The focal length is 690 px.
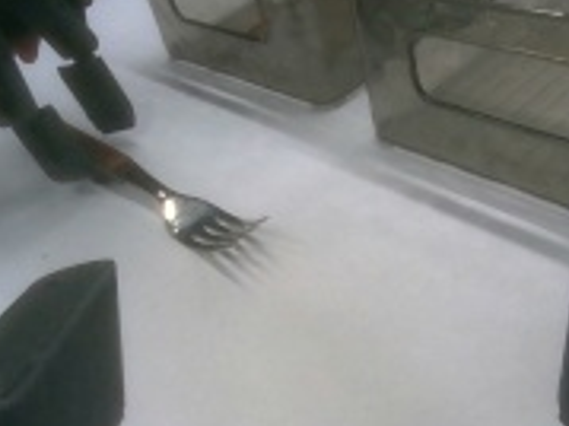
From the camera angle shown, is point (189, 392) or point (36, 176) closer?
point (189, 392)

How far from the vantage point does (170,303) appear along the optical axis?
0.887 ft

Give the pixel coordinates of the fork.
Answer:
[201, 217]

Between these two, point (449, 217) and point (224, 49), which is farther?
point (224, 49)

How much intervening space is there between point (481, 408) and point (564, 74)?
186 mm

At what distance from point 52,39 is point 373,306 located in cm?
21.0

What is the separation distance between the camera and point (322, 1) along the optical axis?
0.320 metres

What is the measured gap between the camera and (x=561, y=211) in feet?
0.855

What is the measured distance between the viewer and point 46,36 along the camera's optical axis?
34.0 cm

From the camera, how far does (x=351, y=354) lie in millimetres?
232

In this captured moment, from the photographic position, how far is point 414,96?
28.6cm

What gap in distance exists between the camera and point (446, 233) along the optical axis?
266 millimetres

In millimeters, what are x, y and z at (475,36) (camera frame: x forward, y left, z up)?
(244, -66, 61)

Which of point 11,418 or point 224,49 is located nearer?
point 11,418

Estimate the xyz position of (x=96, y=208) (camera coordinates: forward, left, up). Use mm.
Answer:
(334, 91, 2)

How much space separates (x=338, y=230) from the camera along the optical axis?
0.925 ft

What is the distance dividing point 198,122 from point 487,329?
205mm

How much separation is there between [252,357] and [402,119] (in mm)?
126
